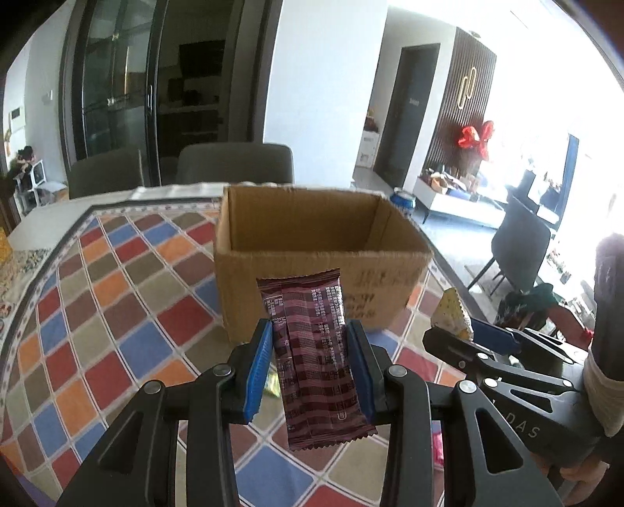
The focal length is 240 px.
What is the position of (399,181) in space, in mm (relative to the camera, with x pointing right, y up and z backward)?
(1192, 1113, -2888)

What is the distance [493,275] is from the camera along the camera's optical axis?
1.80 metres

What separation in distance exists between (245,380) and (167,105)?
148.84 inches

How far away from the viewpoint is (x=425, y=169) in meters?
2.24

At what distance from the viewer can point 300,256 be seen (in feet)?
0.68

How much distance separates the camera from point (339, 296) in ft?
0.42

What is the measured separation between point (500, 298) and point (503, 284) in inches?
10.31

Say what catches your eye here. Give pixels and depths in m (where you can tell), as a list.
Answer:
- long maroon snack bar [314, 359]: 0.114 m
- checkered tablecloth [117, 312]: 0.279 m
- open cardboard box [324, 254]

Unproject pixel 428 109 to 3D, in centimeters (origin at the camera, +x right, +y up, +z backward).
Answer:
(131.1, 171.7, -198.7)

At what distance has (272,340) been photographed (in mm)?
118

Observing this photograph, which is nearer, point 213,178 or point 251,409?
point 251,409

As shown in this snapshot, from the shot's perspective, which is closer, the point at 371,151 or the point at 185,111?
the point at 185,111

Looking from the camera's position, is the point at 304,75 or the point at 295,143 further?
the point at 295,143

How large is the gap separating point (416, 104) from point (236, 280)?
3.24m

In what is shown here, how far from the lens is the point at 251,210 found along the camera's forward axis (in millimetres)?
320

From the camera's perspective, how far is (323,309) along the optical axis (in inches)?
4.92

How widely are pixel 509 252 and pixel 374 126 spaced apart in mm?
2928

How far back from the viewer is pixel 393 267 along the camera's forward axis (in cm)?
23.7
